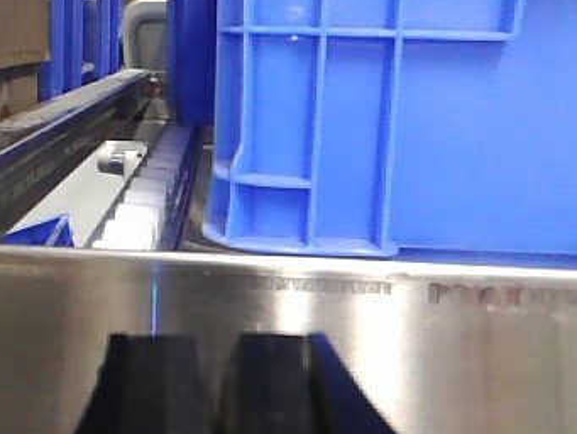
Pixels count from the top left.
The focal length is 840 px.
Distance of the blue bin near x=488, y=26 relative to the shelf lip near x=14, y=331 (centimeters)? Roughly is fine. 18 cm
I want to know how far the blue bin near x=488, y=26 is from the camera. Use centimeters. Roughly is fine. 29 cm
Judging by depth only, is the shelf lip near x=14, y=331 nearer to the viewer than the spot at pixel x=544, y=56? Yes
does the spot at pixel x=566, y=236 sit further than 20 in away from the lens No
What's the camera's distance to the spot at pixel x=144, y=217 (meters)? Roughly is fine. 0.41 m
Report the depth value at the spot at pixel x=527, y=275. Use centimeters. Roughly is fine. 25 cm
